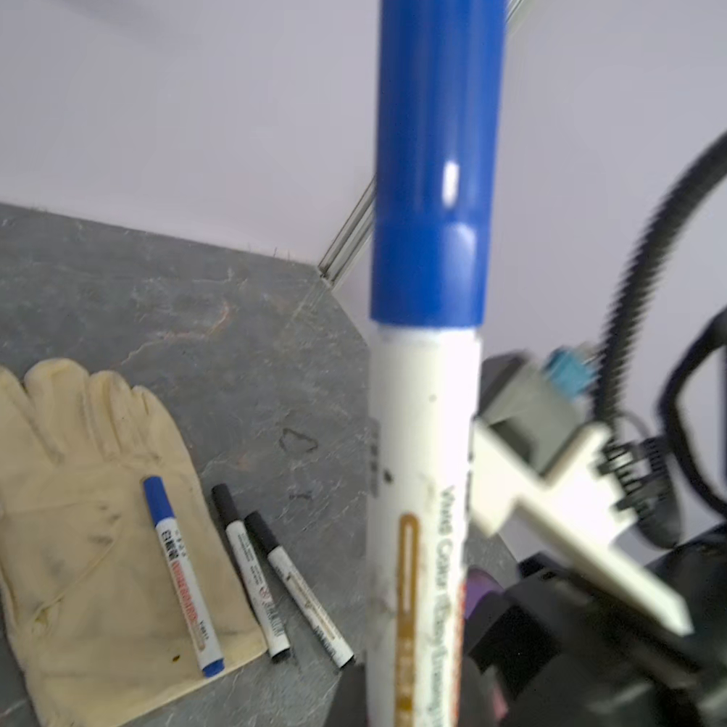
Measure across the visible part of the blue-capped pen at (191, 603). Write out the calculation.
Physical size ≈ 13.8 cm
Opposite edges: (150, 476), (216, 676)
Size in pixels = √((216 − 150)² + (676 − 476)²) = 211 px
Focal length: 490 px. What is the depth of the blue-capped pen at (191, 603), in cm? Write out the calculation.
Depth = focal length × physical size / size in pixels = 490 × 13.8 / 211 = 32.0 cm
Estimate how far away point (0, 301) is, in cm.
38.5
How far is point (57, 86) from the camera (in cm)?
43.0
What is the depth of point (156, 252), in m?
0.545
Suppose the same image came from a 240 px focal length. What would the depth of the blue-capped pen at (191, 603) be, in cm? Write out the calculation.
Depth = focal length × physical size / size in pixels = 240 × 13.8 / 211 = 15.7 cm
